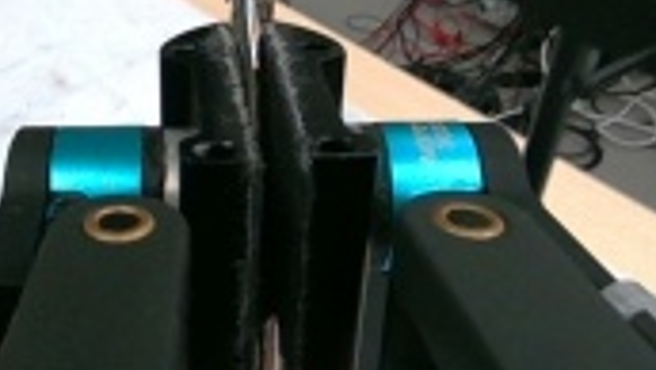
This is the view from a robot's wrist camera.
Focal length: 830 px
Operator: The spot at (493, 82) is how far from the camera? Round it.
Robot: Roughly 164 cm.
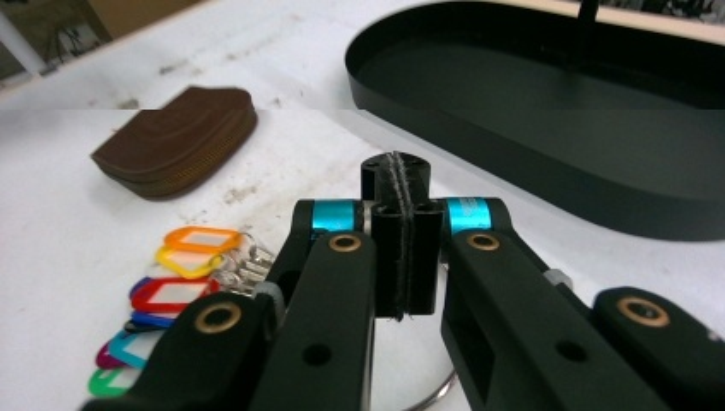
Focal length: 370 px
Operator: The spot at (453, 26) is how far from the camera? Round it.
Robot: Roughly 33 cm.
